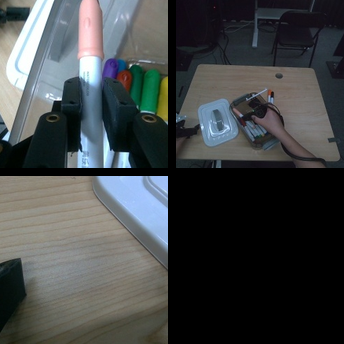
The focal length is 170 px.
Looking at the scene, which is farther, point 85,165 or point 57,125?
point 85,165

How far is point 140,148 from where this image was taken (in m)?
0.066

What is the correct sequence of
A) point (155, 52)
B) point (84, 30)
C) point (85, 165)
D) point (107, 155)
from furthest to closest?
point (155, 52)
point (107, 155)
point (84, 30)
point (85, 165)

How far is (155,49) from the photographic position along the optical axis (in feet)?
0.708

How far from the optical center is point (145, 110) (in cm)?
18.3

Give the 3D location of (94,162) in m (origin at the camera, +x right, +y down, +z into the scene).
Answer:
(0.005, 0.041, 0.089)

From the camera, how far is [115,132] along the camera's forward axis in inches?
3.07

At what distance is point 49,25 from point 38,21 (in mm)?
194

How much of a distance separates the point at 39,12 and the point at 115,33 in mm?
143

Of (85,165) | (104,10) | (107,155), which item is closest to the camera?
(85,165)

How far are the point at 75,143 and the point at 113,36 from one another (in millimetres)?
184

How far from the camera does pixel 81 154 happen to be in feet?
0.296

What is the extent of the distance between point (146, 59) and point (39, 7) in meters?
0.199

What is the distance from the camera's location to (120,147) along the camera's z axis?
80 mm

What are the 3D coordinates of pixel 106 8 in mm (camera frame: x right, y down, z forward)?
(32, -110, 250)

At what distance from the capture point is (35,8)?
0.961ft

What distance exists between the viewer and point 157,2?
0.231 meters

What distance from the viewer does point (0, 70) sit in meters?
0.300

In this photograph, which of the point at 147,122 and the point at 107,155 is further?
the point at 107,155

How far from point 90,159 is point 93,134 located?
12 mm

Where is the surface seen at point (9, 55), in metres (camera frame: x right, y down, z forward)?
(-0.135, -0.052, 0.302)

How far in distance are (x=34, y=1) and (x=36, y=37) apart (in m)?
0.085

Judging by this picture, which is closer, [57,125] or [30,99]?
[57,125]
